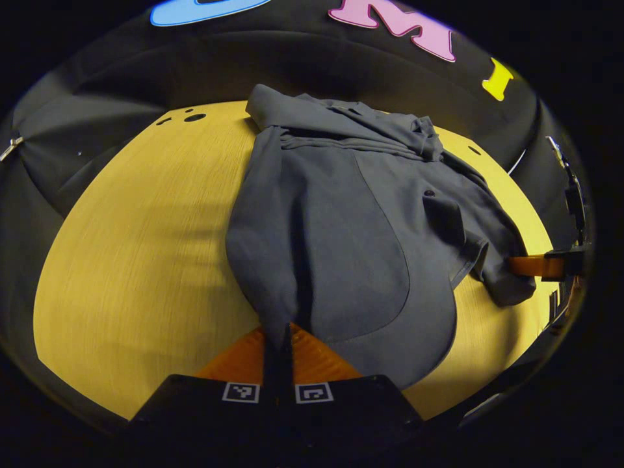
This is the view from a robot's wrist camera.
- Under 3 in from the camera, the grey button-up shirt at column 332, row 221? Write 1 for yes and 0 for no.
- 0
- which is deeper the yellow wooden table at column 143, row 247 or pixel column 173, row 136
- pixel column 173, row 136
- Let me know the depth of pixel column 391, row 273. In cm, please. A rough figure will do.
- 17 cm
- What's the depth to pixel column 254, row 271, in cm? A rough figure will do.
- 15 cm
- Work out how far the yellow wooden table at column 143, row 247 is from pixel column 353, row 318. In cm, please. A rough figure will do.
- 20 cm
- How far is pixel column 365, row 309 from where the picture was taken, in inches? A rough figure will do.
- 6 in
